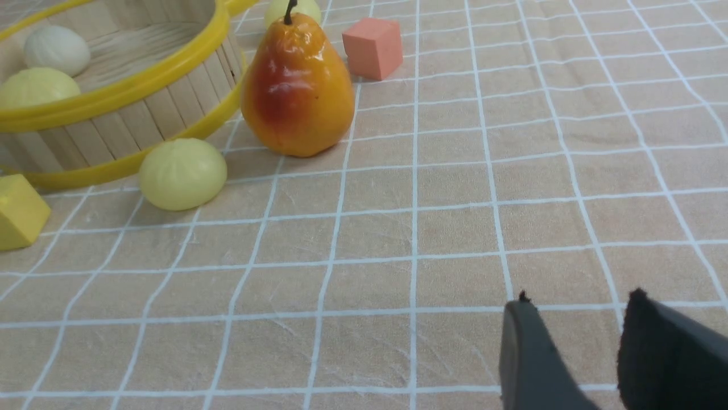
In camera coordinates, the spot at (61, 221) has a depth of 14.7 in.
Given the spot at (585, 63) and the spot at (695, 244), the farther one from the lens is the spot at (585, 63).
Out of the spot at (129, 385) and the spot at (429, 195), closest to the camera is the spot at (129, 385).
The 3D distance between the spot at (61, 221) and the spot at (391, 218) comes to 9.5 in.
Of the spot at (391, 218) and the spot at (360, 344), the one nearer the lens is the spot at (360, 344).
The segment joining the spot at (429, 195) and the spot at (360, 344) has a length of 4.5 in.
